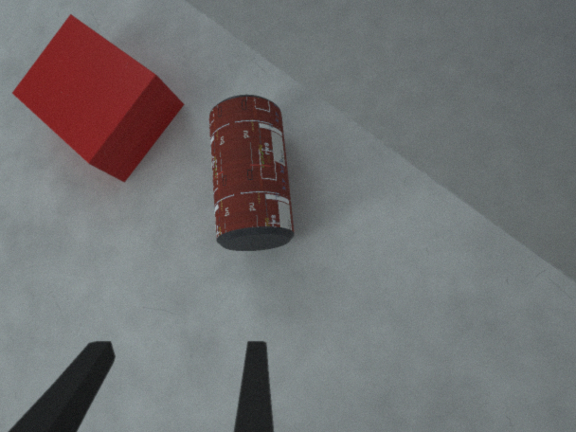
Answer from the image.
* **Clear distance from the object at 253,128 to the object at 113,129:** 7.2 centimetres
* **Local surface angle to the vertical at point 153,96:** 0 degrees
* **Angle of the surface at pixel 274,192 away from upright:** 38 degrees
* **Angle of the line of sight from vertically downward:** 22 degrees
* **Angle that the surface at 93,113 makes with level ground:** 0 degrees
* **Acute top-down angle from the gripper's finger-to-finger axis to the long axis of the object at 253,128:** 84 degrees
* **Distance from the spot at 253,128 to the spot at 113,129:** 14.9 centimetres
